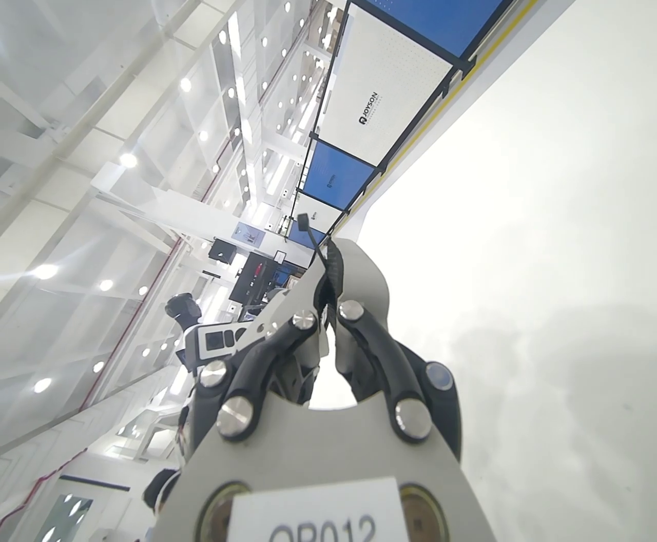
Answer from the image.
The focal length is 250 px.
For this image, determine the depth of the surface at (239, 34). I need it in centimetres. 440 cm
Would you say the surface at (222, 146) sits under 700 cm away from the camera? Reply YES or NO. YES
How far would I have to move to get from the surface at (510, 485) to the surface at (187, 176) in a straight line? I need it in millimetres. 6111 mm
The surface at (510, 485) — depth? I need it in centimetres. 13 cm
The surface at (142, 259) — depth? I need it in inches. 193 in
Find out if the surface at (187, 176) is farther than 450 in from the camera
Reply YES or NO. NO
